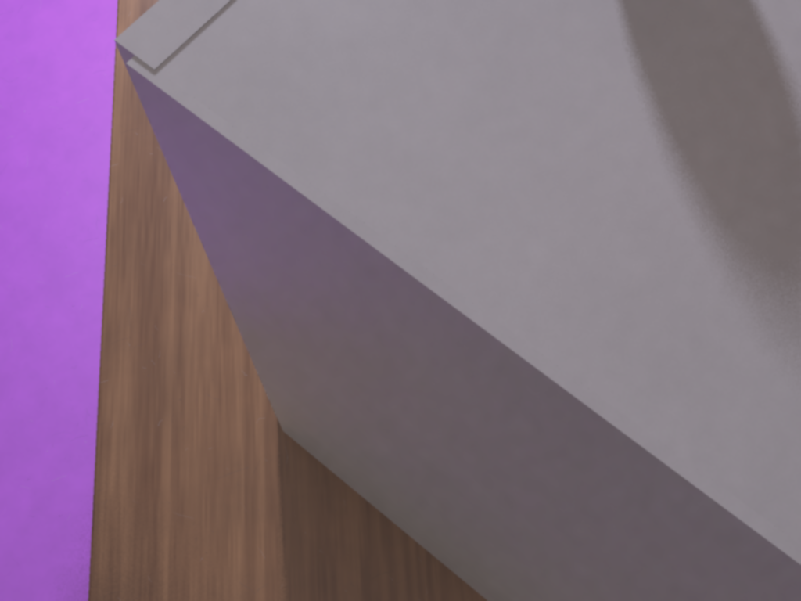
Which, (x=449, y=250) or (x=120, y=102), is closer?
(x=449, y=250)

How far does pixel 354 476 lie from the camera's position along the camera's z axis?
59.9 cm

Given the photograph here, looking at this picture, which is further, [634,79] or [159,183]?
[159,183]

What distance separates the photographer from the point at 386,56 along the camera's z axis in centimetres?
29.4

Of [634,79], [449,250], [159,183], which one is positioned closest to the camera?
[449,250]

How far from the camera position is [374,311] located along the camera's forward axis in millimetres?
315

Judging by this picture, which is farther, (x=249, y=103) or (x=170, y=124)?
(x=170, y=124)

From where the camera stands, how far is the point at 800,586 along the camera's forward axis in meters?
0.25

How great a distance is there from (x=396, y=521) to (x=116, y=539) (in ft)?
0.58

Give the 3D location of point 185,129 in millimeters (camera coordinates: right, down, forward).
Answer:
(-65, -52, 303)

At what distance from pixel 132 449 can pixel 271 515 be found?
103 millimetres

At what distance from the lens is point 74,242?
1636 mm

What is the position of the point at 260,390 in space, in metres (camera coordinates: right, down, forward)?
(-0.094, 0.061, 0.671)

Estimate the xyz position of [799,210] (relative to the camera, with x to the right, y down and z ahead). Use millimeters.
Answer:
(109, -24, 273)

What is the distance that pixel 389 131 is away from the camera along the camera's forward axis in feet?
0.93

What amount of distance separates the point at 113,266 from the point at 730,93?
0.52m

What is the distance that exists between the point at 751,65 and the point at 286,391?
12.43 inches

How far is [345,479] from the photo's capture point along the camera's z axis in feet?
2.08

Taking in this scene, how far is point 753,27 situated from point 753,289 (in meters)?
0.09

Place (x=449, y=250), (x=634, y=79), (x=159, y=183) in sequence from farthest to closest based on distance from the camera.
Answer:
1. (x=159, y=183)
2. (x=634, y=79)
3. (x=449, y=250)

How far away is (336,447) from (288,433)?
0.324 ft

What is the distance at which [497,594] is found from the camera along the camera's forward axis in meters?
0.57

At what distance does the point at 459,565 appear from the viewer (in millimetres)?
587
